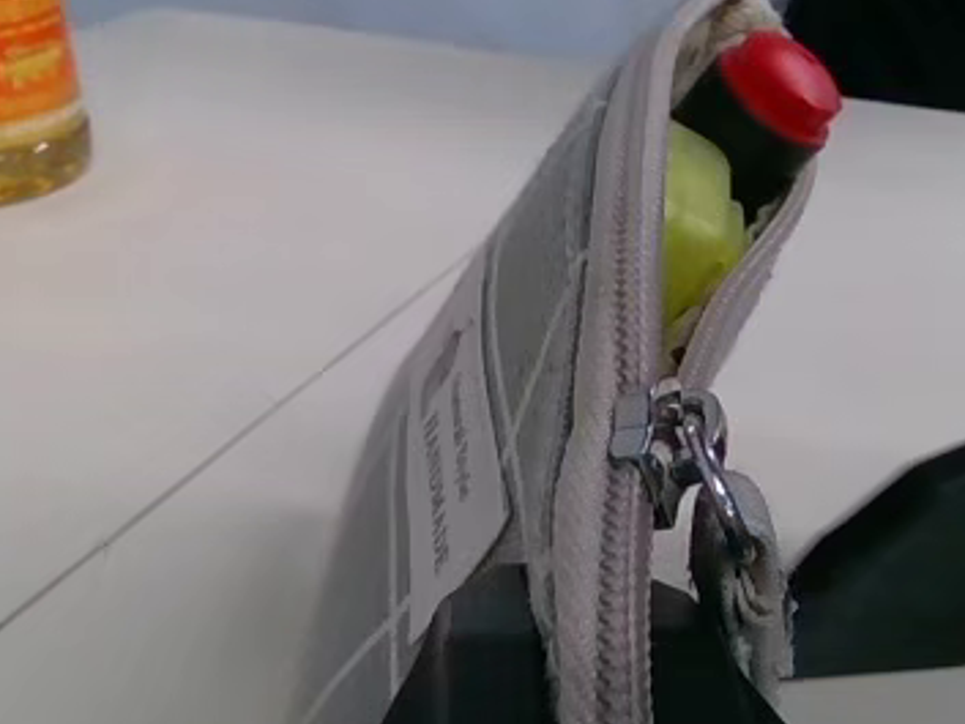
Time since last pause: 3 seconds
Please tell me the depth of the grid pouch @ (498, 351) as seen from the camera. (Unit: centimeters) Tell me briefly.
12.1 cm, roughly.
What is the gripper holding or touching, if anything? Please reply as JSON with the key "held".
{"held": "grey zippered pouch"}
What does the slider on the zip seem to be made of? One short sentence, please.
It seems to be made of shiny metal.
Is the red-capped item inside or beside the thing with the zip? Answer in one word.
Inside
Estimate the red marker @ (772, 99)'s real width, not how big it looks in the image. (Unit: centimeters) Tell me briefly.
1.6 cm, roughly.
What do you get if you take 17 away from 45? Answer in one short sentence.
Taking 17 away from 45 leaves 28.
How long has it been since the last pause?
3 seconds
